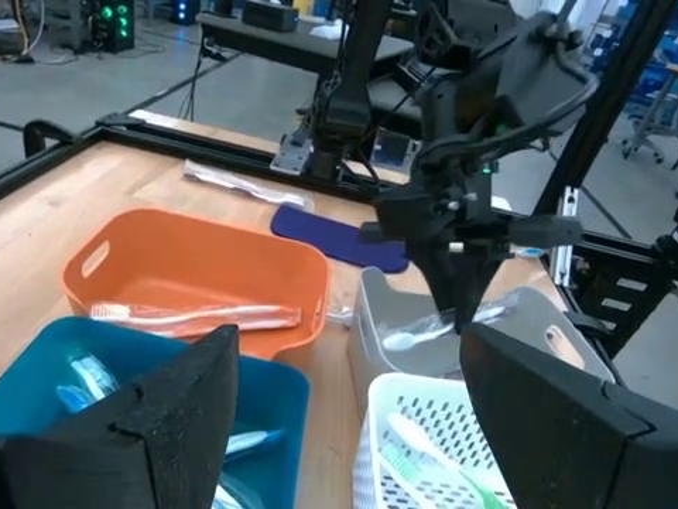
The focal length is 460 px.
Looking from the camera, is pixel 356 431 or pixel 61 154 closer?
pixel 356 431

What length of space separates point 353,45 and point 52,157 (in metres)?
0.437

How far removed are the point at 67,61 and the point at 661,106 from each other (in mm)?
5399

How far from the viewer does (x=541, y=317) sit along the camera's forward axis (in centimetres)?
45.0

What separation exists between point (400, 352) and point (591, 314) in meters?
0.496

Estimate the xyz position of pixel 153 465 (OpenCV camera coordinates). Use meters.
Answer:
(-0.025, 0.029, 0.060)

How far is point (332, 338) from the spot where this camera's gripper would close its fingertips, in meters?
0.351

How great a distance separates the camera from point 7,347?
13.65 inches

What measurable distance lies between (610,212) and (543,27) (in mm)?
3444

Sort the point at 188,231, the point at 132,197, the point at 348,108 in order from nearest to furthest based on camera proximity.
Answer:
1. the point at 188,231
2. the point at 132,197
3. the point at 348,108

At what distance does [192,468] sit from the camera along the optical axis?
0.242 feet

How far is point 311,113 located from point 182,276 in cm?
37.3

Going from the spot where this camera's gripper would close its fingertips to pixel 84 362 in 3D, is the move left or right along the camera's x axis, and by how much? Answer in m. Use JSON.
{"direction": "left", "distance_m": 0.182}

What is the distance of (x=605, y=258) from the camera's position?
0.750 meters

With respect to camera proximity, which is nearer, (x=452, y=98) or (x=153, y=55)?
(x=452, y=98)

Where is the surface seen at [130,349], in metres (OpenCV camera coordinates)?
(-0.148, 0.068, 0.314)

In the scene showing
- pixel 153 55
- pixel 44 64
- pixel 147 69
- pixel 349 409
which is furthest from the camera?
pixel 153 55

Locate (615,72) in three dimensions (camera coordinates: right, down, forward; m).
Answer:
(0.360, -0.238, 0.624)

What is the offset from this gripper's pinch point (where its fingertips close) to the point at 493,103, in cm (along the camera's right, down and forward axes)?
(9.9, -11.9, 19.9)

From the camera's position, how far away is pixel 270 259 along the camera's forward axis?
440 mm

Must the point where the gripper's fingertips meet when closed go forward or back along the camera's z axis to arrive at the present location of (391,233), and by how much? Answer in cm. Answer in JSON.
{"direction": "forward", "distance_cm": 25.2}

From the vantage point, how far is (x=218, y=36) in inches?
44.86

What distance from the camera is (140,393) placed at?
69 mm

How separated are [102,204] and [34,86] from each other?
3.329 metres

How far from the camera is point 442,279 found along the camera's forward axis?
0.378 m

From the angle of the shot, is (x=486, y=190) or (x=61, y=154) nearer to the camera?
(x=486, y=190)

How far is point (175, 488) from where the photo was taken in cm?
6.7
